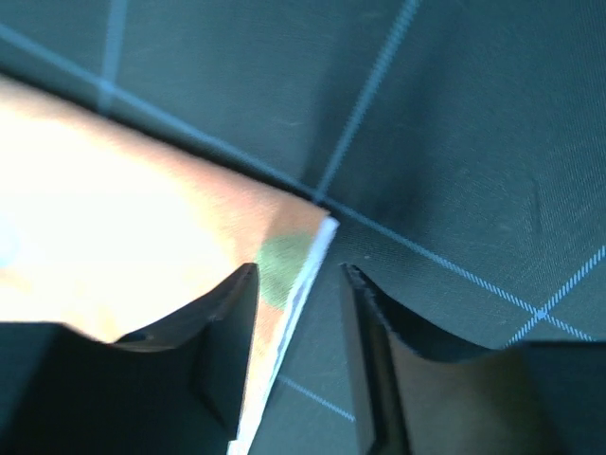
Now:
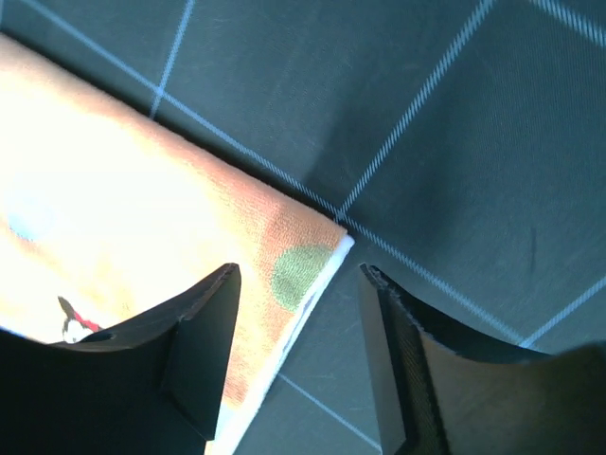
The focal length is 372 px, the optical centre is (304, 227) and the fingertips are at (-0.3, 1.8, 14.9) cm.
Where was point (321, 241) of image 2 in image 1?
[301, 227]
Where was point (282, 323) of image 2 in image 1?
[272, 322]
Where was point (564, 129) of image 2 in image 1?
[557, 61]
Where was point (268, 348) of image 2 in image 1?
[261, 350]
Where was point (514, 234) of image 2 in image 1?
[514, 191]
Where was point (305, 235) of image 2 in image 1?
[282, 222]
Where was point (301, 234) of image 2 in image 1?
[278, 222]
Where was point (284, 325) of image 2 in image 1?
[275, 324]
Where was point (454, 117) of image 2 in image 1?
[429, 65]
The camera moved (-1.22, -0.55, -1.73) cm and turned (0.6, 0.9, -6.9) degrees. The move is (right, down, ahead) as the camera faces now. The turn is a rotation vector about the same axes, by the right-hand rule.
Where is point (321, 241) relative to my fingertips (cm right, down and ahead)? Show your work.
Match in image 1: (301, 227)
Lens distortion: small
With the camera's turn undone = (301, 227) rotated by (-0.6, -0.9, 6.9) degrees = (295, 230)
Shift in x = 295 - 321 = -26 px
Pixels from centre = 295 - 304 = -9 px
Depth = (focal length × move right - pixels from centre × move ahead) / shift = (372 × (-1.22) - (-9) × (-1.73)) / (-26) = (-453.84 - 15.57) / (-26) = -469.41 / (-26) = 18.1 cm
Right of the camera = (x - centre x) × depth / focal length = (321 - 304) × 18.1 / 372 = 0.8 cm
Down from the camera = (y - centre y) × depth / focal length = (241 - 227) × 18.1 / 372 = 0.7 cm
From the fingertips = (right, down, depth) - fingertips = (0.8, 0.7, 18.1) - (-0.3, 1.8, 14.9) = (1.1, -1.1, 3.2) cm
Between the fingers? no
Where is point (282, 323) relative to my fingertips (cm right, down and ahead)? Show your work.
Match in image 1: (272, 322)
Lens distortion: small
With the camera's turn undone = (272, 322) rotated by (-0.6, -0.9, 6.9) degrees = (255, 321)
Shift in x = 255 - 282 = -27 px
Pixels from centre = 255 - 304 = -49 px
Depth = (focal length × move right - pixels from centre × move ahead) / shift = (372 × (-1.22) - (-49) × (-1.73)) / (-27) = (-453.84 - 84.77) / (-27) = -538.61 / (-27) = 19.9 cm
Right of the camera = (x - centre x) × depth / focal length = (282 - 304) × 19.9 / 372 = -1.2 cm
Down from the camera = (y - centre y) × depth / focal length = (323 - 227) × 19.9 / 372 = 5.1 cm
From the fingertips = (right, down, depth) - fingertips = (-1.2, 5.1, 19.9) - (-0.3, 1.8, 14.9) = (-0.9, 3.3, 5.0) cm
Between the fingers? no
